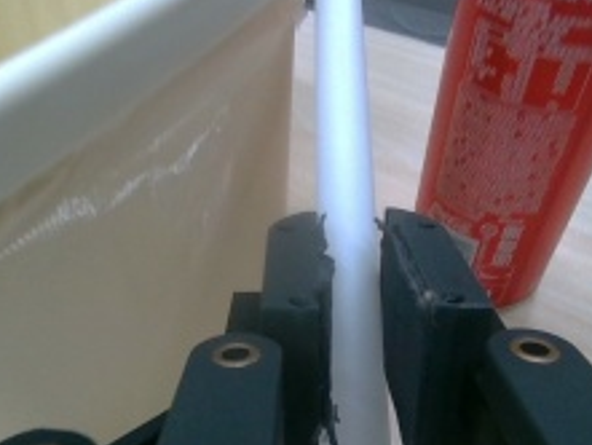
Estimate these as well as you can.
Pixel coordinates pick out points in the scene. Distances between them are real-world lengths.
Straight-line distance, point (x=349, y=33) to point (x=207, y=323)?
10.4 cm
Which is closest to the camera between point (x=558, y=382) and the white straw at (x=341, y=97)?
point (x=558, y=382)
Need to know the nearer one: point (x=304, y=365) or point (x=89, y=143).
point (x=304, y=365)
